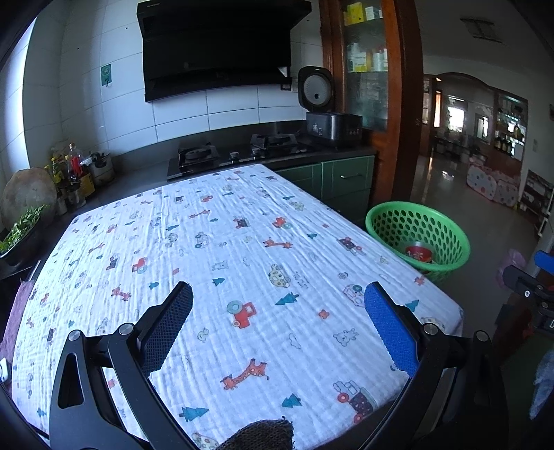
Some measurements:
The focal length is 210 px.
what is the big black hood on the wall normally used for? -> sucking up cooking smoke and steam
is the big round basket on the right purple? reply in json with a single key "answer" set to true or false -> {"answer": false}
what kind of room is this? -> it's a kitchen with white tiled walls and a dark counter.
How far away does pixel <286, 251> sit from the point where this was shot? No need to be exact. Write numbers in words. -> Thirty-five centimetres
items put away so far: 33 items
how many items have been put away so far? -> 33 items have been put away so far.
